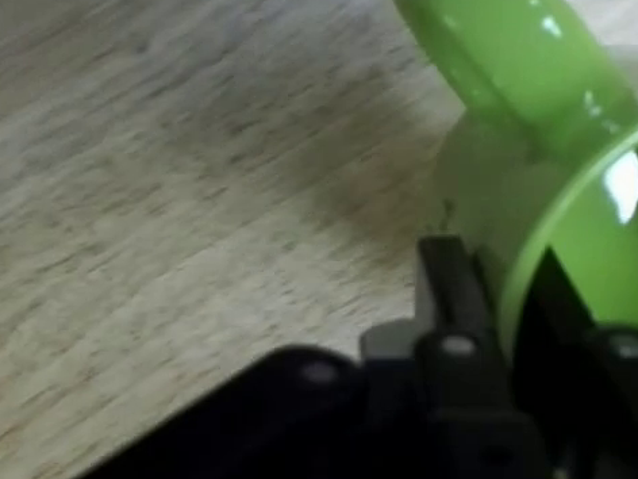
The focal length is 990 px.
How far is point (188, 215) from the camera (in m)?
0.293
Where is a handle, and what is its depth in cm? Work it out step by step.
Pixel: (519, 58)
Endpoints: (454, 89), (567, 3)
Size in pixels = sqrt((567 - 454)^2 + (89 - 3)^2) = 142 px
Real size ≈ 2.4 cm
Depth = focal length * real size / size in pixels = 990 * 2.4 / 142 = 16.7 cm
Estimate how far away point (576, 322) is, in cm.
13.8
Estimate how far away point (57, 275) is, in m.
0.294
